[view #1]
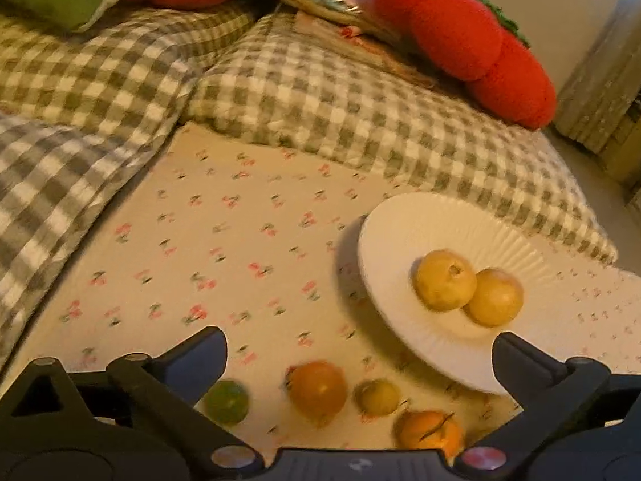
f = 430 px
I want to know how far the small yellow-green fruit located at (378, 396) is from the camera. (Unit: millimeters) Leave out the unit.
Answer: 256
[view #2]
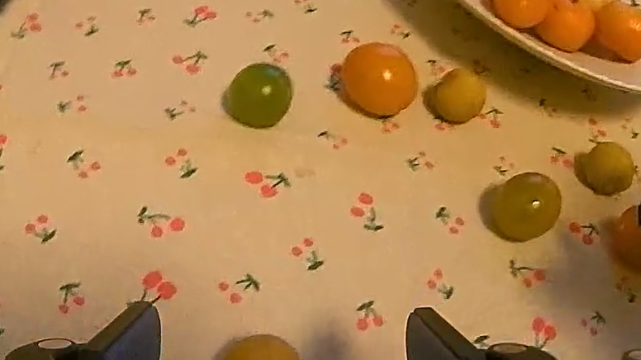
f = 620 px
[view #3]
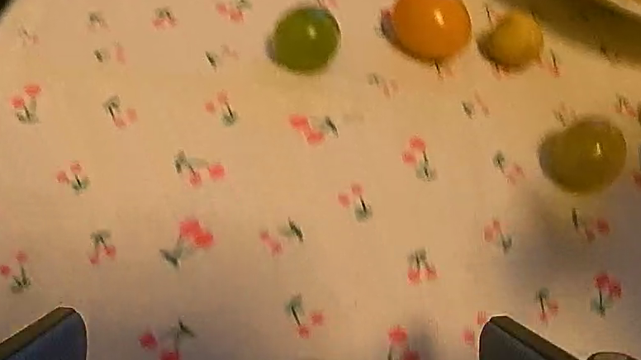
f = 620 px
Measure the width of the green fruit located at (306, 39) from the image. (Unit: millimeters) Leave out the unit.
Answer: 26
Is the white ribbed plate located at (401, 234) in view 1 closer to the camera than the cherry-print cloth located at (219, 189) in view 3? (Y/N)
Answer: N
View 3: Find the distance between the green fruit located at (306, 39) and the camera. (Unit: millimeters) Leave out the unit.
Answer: 236
